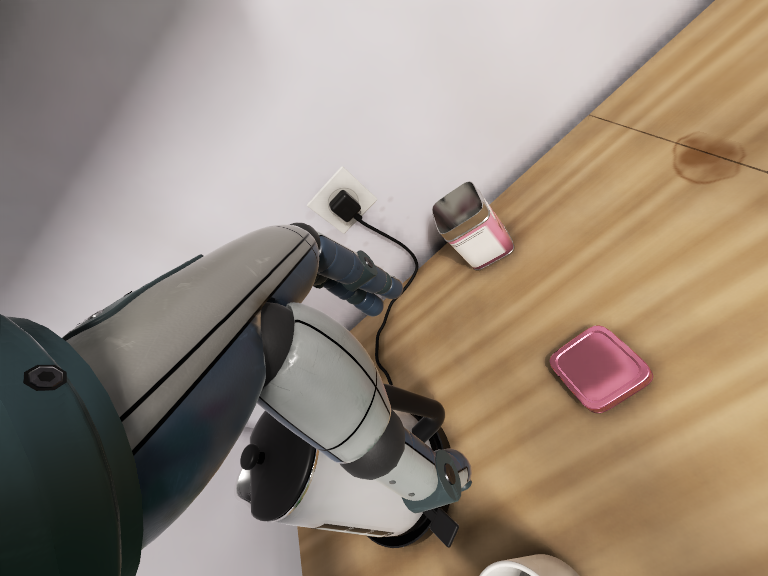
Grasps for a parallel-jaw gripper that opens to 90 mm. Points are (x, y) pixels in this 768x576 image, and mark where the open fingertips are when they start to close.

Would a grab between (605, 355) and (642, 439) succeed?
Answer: No

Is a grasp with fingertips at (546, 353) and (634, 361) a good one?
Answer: No

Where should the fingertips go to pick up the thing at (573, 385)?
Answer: [[564, 391], [634, 345]]

